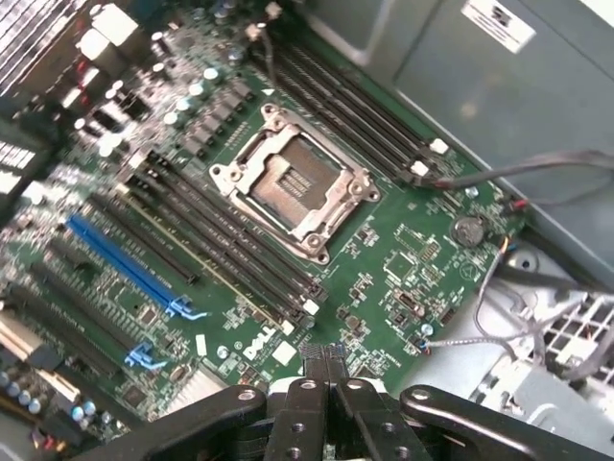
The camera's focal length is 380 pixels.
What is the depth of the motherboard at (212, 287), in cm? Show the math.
Real size ≈ 30.7 cm
Edges: (95, 434), (375, 86)
Apparent size = √((375 − 95)² + (434 − 86)²) = 447 px
Depth = focal length × real size / apparent size = 380 × 30.7 / 447 = 26.1 cm
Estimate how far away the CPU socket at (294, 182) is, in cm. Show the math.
Real size ≈ 8.4 cm
Edges: (247, 144), (343, 222)
Apparent size = √((343 − 247)² + (222 − 144)²) = 124 px
Depth = focal length × real size / apparent size = 380 × 8.4 / 124 = 25.7 cm
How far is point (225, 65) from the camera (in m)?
0.264
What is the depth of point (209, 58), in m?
0.264
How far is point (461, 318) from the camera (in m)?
0.268
